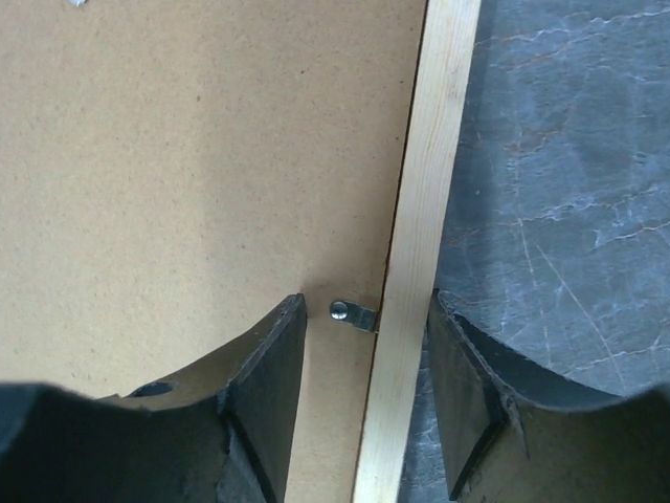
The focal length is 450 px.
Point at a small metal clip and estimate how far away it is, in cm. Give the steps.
Location: (349, 313)
Opposite edges: (330, 306), (375, 323)
Size in pixels = √((375 − 330)² + (323 − 306)²) = 48 px
Actual size ≈ 1.7 cm
Depth = focal length × actual size / size in pixels = 450 × 1.7 / 48 = 15.9 cm
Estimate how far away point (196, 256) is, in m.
0.161
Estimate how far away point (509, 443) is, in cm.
6.1
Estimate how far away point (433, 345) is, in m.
0.130
